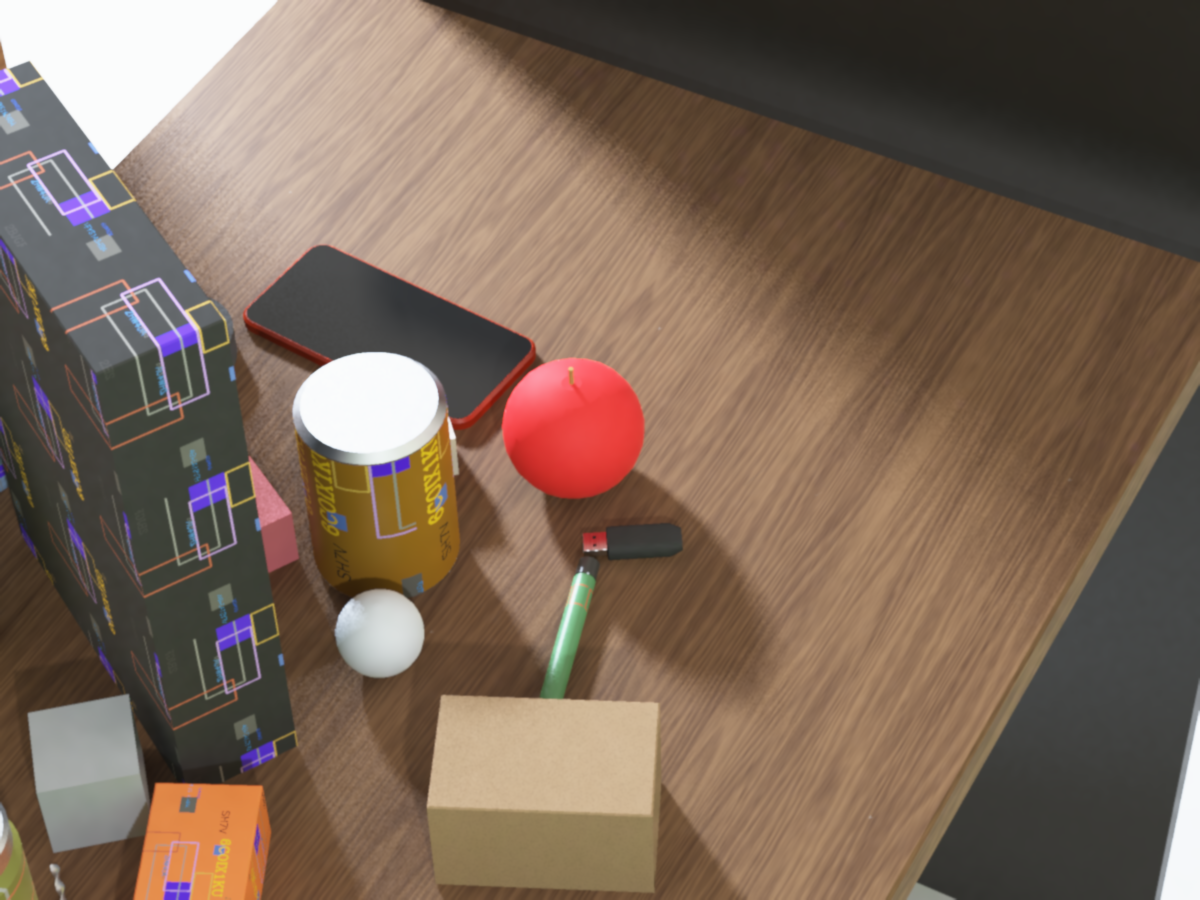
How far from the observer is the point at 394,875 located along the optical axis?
133.9cm

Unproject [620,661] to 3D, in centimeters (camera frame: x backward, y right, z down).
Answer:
(-142.1, 1.0, 10.3)

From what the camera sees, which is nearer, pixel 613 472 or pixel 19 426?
pixel 19 426

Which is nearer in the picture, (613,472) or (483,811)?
(483,811)

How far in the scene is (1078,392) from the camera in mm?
1535

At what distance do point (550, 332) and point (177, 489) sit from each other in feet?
1.271

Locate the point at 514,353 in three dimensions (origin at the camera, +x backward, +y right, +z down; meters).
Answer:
(-1.554, -0.046, -0.052)

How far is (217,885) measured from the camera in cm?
129.2

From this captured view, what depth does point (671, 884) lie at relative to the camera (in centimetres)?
133.2

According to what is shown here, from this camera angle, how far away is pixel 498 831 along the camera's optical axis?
1300mm

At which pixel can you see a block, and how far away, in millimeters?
(89, 773), 1325 millimeters

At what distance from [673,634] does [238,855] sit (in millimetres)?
253

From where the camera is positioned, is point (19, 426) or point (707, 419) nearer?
point (19, 426)

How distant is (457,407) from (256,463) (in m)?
0.109

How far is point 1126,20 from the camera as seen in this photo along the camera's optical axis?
5.132ft

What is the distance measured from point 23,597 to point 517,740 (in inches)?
11.65

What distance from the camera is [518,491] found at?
1498mm

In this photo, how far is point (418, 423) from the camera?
1381 millimetres
